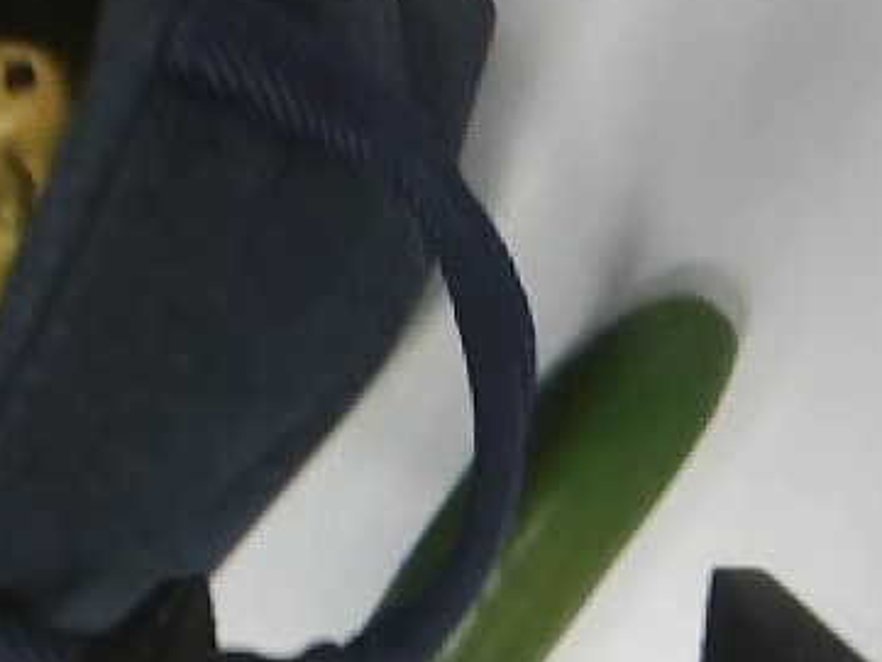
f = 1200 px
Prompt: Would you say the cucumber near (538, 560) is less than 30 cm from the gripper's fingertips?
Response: Yes.

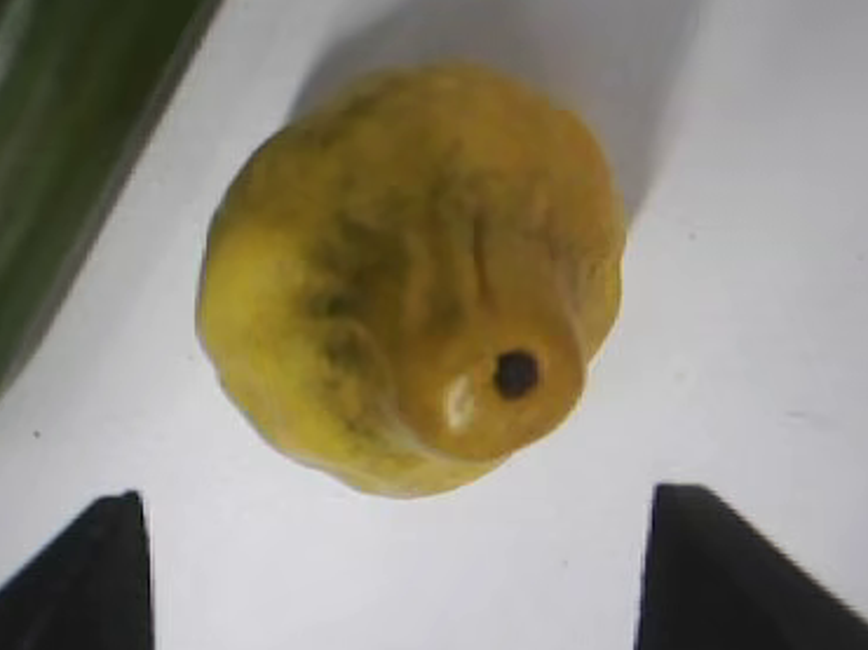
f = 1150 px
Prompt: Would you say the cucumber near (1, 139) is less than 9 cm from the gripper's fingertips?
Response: No.

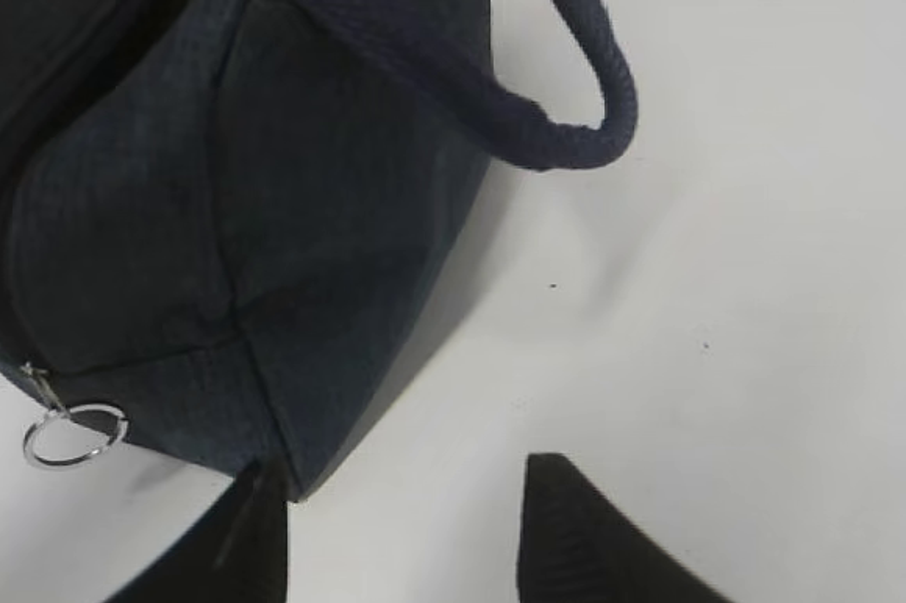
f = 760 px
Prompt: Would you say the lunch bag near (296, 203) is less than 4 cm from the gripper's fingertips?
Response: No.

